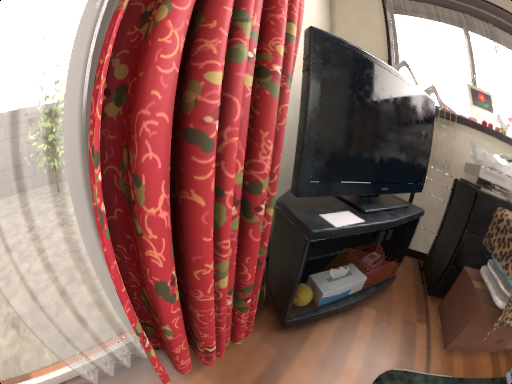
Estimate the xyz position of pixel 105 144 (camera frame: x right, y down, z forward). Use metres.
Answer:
(-0.210, -0.066, 0.206)

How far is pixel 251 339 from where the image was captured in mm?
542

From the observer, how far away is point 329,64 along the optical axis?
395 millimetres

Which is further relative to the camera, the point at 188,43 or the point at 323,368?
the point at 323,368

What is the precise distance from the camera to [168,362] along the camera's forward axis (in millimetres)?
399

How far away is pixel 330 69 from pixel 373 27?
1.088 meters

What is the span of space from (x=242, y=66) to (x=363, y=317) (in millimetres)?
938

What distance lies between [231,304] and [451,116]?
4.743 ft

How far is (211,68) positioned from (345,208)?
0.554 meters

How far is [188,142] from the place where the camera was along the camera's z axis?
0.713ft

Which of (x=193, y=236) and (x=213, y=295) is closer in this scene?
(x=193, y=236)

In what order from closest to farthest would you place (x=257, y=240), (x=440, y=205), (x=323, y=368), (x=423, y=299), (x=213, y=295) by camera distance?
(x=213, y=295), (x=257, y=240), (x=323, y=368), (x=423, y=299), (x=440, y=205)

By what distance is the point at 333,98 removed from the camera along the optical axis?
0.430 meters

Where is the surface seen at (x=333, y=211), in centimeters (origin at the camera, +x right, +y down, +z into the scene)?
(23.4, 5.9, 54.8)

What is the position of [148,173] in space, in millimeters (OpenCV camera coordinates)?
(-114, -20, 182)

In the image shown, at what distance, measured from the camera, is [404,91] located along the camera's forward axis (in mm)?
490

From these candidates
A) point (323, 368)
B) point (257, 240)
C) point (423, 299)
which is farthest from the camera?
point (423, 299)

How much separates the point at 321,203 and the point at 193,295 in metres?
0.476

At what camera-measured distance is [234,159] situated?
0.264m

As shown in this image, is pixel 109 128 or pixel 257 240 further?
pixel 257 240

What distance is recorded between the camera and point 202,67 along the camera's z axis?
0.189 m

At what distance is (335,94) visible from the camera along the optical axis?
427 millimetres

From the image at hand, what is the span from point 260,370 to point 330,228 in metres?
0.503
